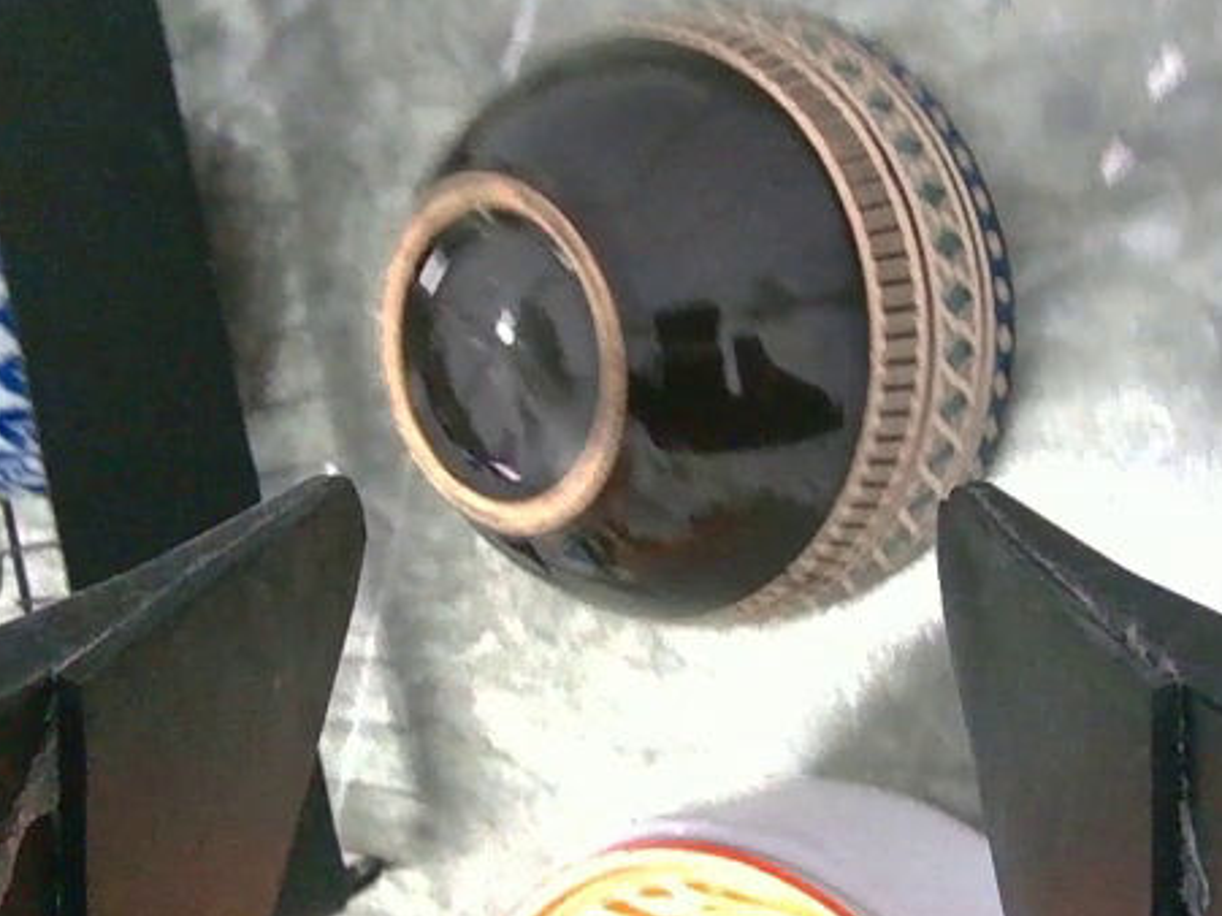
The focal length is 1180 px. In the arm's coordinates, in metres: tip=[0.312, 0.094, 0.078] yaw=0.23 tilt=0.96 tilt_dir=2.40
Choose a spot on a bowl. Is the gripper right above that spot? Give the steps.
Bowl: pixel (719, 323)
Going straight down, the gripper lands at: (755, 474)
Error right in the image ≈ -0.003 m
Error up in the image ≈ 0.021 m
Image right, in the arm's axes = (cos(yaw), sin(yaw)) = (cos(0.23), sin(0.23)) = (0.974, 0.228)
Image up, in the arm's axes = (-sin(yaw), cos(yaw)) = (-0.228, 0.974)
Move = error right · image right + error up · image up = -0.003 · (0.974, 0.228) + 0.021 · (-0.228, 0.974) = (-0.008, 0.020) m
Goal = tip + move = (0.312, 0.094) + (-0.008, 0.020) = (0.304, 0.114) m
Distance to move = √((-0.008)² + 0.020²) = 0.022 m
Lined up (within 0.02 m)? 0.022 ≥ 0.02, so no
